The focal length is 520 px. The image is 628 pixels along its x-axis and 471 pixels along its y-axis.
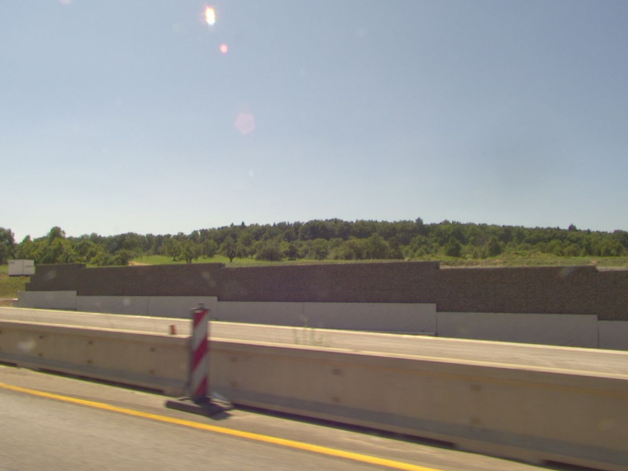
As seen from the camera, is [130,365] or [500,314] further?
[500,314]

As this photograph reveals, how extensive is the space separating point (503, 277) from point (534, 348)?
7287 mm

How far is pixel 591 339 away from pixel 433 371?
1927 cm

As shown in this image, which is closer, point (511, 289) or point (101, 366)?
point (101, 366)

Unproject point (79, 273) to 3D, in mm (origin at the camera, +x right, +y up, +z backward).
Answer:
(-26458, -4151, -56524)

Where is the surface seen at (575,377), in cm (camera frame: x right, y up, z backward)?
(932, -489, -1870)

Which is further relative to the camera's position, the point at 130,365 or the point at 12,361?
the point at 12,361

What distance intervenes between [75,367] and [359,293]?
33.4 m

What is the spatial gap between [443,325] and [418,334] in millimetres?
1797

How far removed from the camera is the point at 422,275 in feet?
126

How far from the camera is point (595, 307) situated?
33.2 metres

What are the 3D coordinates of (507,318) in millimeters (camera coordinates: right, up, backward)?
(12967, -5440, -35178)

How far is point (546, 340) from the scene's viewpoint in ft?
111

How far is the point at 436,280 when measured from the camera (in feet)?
125

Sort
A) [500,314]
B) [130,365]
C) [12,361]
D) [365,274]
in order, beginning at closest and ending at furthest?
[130,365], [12,361], [500,314], [365,274]

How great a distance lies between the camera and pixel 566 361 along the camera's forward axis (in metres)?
23.7

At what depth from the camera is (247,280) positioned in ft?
150

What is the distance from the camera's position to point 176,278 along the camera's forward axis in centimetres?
4969

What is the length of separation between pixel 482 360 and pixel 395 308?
639 inches

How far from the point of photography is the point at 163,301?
49.9m

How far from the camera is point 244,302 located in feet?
149

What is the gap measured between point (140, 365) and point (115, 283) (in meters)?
50.2

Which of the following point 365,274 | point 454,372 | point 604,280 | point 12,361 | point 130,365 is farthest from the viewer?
point 365,274
